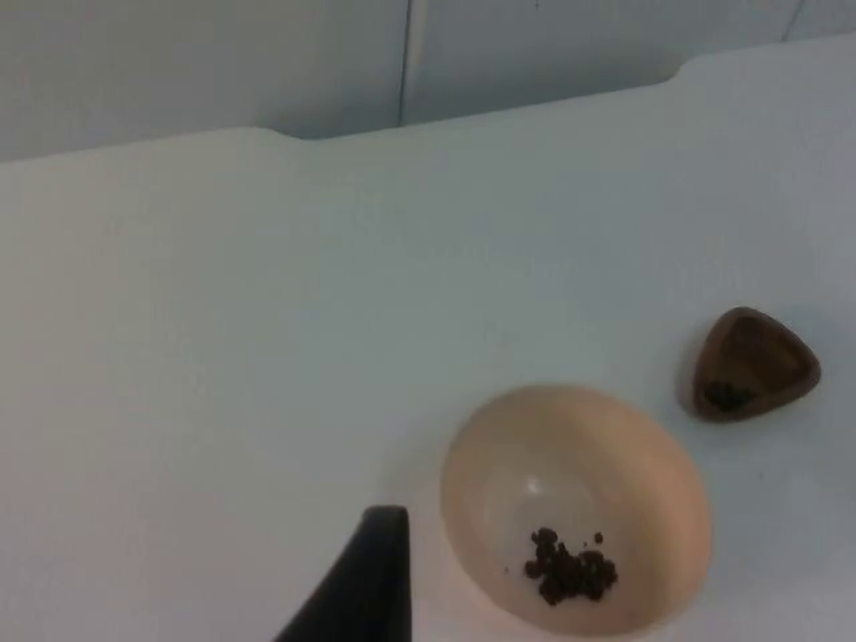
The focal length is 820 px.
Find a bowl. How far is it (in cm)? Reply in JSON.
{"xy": [575, 506], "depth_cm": 49.5}
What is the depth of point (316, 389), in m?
0.53
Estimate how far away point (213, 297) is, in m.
0.56
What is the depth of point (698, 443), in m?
0.54
